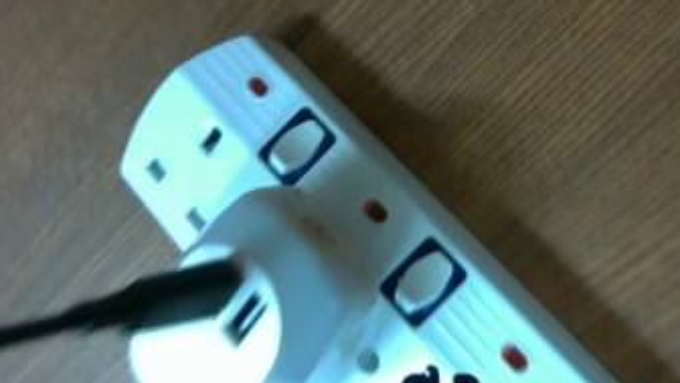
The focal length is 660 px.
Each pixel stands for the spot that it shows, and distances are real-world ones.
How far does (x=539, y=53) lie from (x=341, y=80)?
0.065m

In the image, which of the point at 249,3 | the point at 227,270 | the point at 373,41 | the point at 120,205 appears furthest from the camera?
the point at 120,205

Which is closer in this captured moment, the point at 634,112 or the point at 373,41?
the point at 634,112

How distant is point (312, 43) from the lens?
0.708 ft

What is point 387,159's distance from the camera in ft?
0.639

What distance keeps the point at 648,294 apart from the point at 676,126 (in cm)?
4.5

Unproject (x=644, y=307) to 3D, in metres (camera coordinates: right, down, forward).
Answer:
(0.081, 0.031, 0.165)

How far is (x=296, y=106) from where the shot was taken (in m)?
0.198

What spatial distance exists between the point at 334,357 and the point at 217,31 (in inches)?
4.87

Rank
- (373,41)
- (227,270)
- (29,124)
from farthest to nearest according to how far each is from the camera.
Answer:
(29,124) → (373,41) → (227,270)

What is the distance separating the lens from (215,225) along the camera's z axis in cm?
17.0

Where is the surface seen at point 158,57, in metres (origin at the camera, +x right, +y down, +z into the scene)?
(-0.065, -0.049, 0.253)

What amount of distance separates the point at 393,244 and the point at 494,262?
30 mm

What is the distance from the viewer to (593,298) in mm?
172

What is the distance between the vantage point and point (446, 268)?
174 millimetres

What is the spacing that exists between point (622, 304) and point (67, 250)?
21.8cm

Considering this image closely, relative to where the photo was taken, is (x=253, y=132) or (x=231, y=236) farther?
(x=253, y=132)

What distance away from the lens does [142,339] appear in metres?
0.180

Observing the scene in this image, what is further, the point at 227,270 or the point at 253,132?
the point at 253,132

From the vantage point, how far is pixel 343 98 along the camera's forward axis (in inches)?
8.30

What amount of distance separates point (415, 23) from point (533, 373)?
0.106 metres

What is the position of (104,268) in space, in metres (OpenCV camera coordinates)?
(-0.090, 0.030, 0.275)

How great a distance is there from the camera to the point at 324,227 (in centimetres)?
17.3
